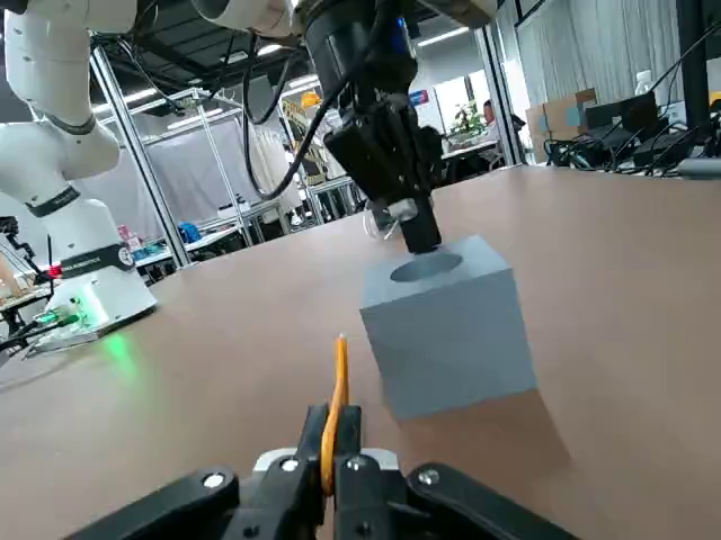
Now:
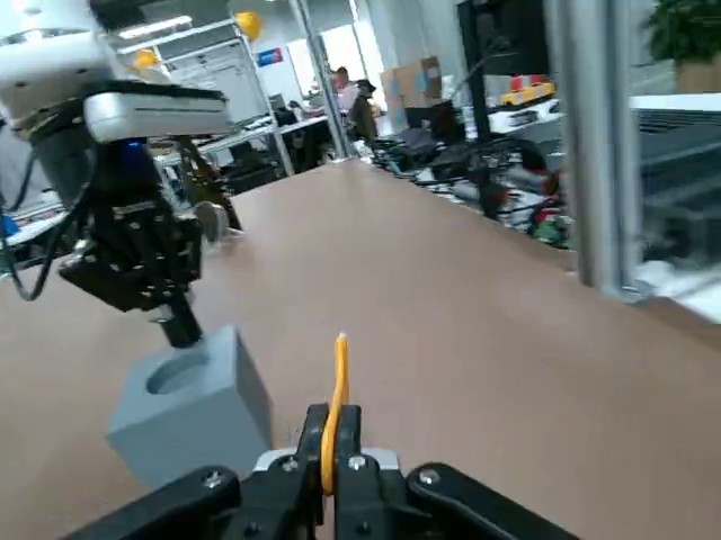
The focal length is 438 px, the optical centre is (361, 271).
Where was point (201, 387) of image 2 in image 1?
[463, 273]
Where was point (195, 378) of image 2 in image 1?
[451, 269]
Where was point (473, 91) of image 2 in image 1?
[685, 75]
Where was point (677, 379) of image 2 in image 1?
out of view
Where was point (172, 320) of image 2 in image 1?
[417, 216]
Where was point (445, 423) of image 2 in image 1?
out of view
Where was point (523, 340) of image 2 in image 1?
out of view
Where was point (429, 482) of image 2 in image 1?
on the gripper
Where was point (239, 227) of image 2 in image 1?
hidden
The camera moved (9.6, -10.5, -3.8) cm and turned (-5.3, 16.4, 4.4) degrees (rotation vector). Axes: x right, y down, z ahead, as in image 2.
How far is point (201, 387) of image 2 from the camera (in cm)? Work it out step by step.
Same point in image 1: (463, 273)
Lens distortion: small
With the camera's turn undone = (463, 273) rotated by (5.3, -16.4, -4.4) degrees = (334, 230)
Shift in y = 230 - 387 = -157 px
Pixels from centre = 230 - 271 = -41 px
Depth = (focal length * move down - pixels from centre * move ahead) / shift = (438 * (-10.5) - (-41) * (-3.8)) / (-157) = (-4599 - 155.8) / (-157) = -4754.8 / (-157) = 30.3 cm
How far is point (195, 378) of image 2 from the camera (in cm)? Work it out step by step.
Same point in image 1: (451, 269)
Lens distortion: small
With the camera's turn undone = (451, 269) rotated by (5.3, -16.4, -4.4) degrees = (322, 226)
Shift in y = 226 - 378 = -152 px
Pixels from centre = 226 - 271 = -45 px
Depth = (focal length * move down - pixels from centre * move ahead) / shift = (438 * (-10.5) - (-45) * (-3.8)) / (-152) = (-4599 - 171) / (-152) = -4770 / (-152) = 31.4 cm
